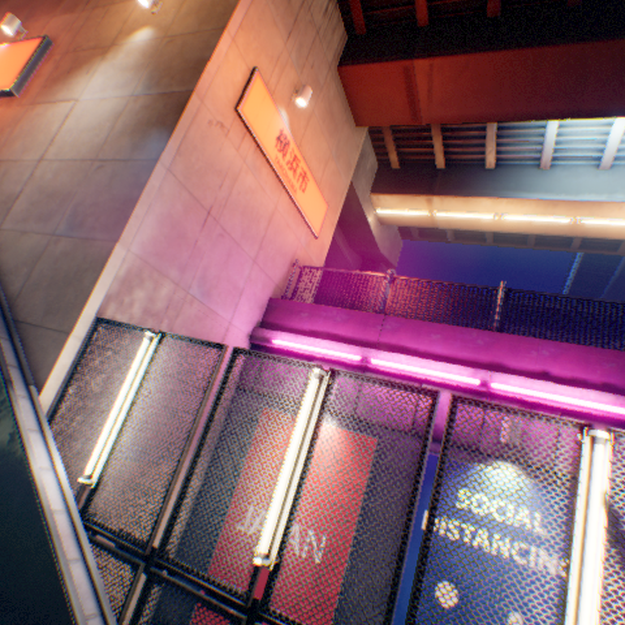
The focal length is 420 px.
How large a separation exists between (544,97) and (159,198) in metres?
9.81

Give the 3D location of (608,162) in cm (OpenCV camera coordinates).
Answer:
(948, -481, 1305)

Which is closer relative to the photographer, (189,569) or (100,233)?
(189,569)

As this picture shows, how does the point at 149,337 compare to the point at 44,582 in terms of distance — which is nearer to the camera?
the point at 44,582

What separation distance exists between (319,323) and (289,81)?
5.63 metres

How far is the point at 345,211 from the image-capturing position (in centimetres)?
1655

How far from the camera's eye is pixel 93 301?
6079 millimetres

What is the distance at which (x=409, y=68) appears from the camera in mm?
10936

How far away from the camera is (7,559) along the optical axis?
13.6 feet

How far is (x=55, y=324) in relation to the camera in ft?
19.9

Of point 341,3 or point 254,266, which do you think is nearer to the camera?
point 254,266

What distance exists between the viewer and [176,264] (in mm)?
7397

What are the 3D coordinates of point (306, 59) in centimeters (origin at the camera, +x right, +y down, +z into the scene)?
(-13, -615, 1022)

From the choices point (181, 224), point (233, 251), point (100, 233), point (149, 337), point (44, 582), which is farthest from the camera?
point (233, 251)

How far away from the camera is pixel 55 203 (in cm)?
733

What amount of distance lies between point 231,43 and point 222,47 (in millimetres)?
303

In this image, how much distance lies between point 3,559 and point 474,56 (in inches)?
496

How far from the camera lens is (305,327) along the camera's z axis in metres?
9.57

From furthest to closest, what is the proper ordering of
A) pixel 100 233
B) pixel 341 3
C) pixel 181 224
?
pixel 341 3 > pixel 181 224 > pixel 100 233

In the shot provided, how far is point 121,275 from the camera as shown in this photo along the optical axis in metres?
6.44

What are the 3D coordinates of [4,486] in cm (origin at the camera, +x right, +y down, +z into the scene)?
(-327, 185, 453)

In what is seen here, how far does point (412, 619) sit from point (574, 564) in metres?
1.35

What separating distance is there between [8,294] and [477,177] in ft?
47.0
